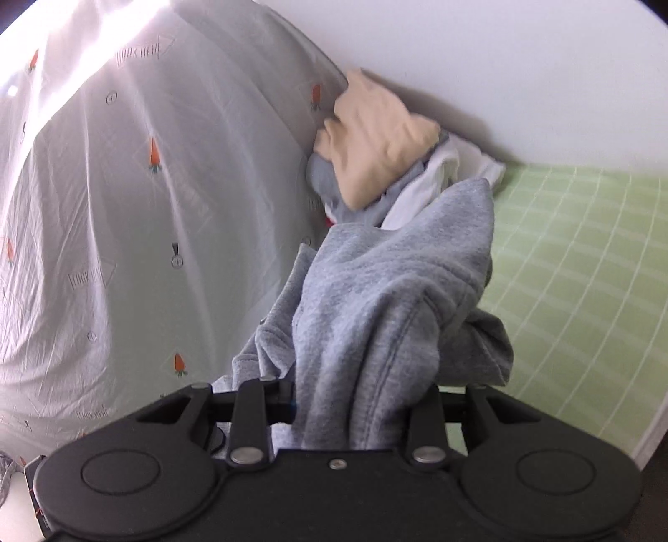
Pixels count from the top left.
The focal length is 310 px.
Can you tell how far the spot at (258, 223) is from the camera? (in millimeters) That's 600 mm.
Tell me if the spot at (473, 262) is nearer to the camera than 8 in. Yes
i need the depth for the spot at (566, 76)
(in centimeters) I'd estimate 20.6 cm.
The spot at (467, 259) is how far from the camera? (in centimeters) The camera is 10.2 cm from the spot at (467, 259).
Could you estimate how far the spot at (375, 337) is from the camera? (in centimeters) It's about 8.6 cm away.
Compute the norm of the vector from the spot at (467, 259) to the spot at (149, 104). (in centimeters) I get 62.8 cm.
